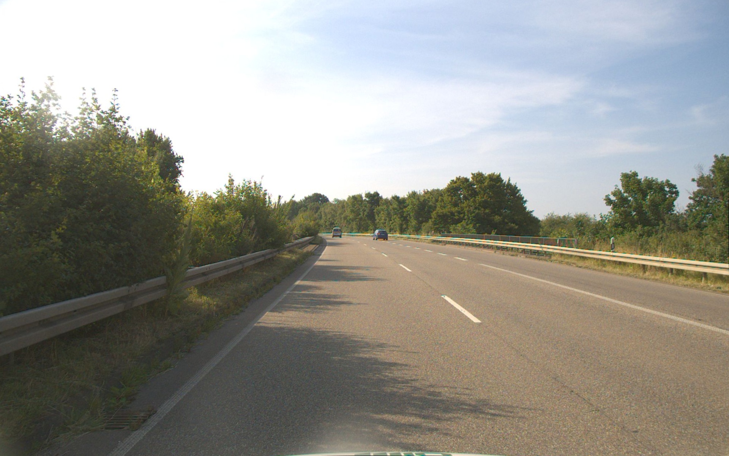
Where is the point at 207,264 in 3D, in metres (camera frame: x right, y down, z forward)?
(-3.49, 0.82, 13.10)

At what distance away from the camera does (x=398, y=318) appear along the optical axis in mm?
10569

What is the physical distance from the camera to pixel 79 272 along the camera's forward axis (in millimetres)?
5616

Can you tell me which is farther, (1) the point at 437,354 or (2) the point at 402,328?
(2) the point at 402,328

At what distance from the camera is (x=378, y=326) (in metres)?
9.63

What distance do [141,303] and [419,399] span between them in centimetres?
410

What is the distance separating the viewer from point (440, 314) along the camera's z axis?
1102cm

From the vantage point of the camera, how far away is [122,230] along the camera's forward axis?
6.85 m

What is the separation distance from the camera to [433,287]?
16035 millimetres

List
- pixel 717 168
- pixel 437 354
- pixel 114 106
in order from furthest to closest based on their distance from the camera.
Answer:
pixel 717 168 → pixel 437 354 → pixel 114 106

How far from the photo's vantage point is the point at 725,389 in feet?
19.8

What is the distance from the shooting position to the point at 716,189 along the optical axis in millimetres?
28699

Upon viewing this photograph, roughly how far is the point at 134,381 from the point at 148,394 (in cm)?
23

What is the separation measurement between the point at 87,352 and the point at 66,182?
1.65 metres

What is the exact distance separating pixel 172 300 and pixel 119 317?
1.50 m

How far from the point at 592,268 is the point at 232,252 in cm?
1721

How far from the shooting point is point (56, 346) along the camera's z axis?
20.8ft

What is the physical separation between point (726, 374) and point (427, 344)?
3.44 meters

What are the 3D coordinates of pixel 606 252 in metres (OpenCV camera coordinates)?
(11.76, 1.32, 30.46)

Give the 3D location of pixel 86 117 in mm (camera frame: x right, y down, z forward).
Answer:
(-3321, -1188, 7166)

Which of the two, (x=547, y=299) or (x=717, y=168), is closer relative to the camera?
(x=547, y=299)

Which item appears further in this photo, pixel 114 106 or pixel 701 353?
pixel 701 353

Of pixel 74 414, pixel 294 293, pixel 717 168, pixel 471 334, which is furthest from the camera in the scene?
pixel 717 168
